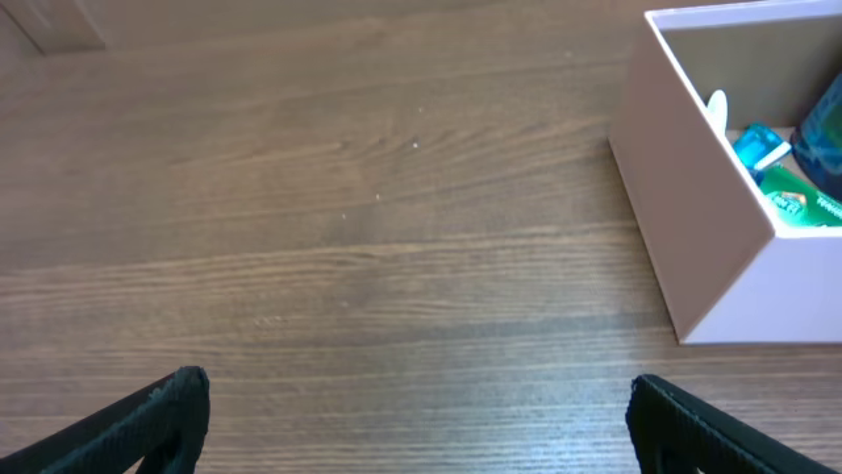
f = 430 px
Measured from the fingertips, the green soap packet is 29.0 centimetres away.
